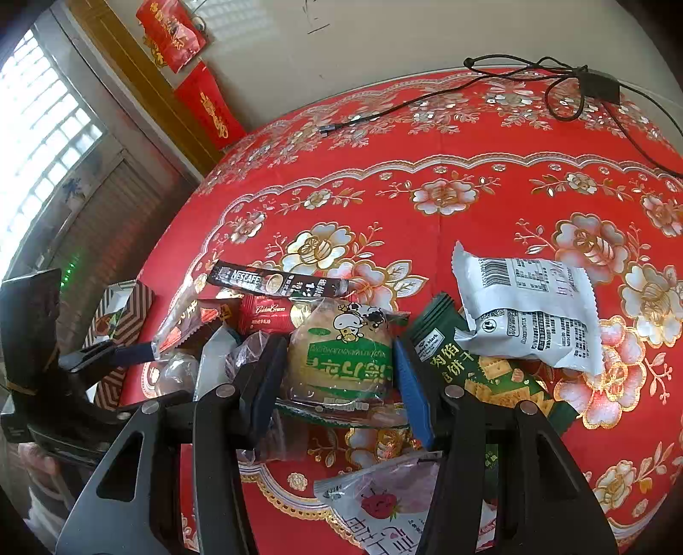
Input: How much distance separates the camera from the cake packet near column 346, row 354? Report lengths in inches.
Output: 4.2
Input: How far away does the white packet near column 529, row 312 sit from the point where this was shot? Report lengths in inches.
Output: 3.5
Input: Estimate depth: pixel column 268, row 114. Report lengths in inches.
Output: 21.4
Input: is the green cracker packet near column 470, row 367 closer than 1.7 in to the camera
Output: no
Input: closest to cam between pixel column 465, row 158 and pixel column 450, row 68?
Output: pixel column 465, row 158
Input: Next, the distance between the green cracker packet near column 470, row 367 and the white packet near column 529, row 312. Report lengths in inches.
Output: 1.4
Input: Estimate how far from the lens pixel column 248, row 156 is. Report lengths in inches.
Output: 17.1
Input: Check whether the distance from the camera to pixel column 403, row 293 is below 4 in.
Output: no
